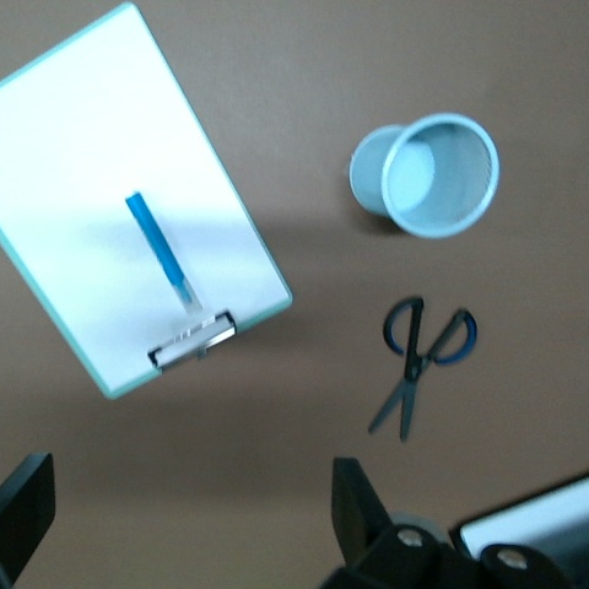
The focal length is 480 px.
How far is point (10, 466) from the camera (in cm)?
52.3
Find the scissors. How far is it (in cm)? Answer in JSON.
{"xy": [417, 362], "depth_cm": 49.9}
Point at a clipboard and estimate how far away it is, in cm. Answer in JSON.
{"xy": [93, 125], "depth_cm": 43.0}
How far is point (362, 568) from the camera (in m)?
0.092
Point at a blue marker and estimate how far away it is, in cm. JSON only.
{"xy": [136, 205], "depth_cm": 43.5}
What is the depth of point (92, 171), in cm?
44.0
